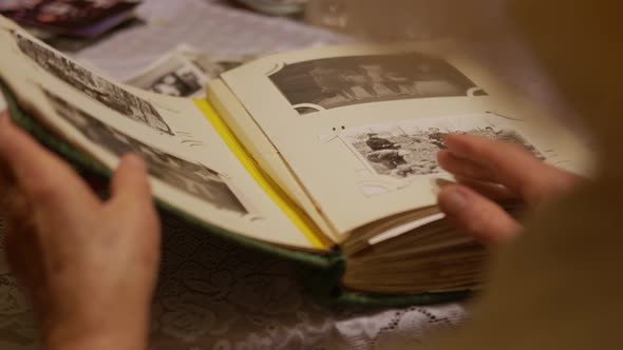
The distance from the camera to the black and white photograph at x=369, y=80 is 51.4 centimetres.
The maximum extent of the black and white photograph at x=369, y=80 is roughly 10.9 centimetres.
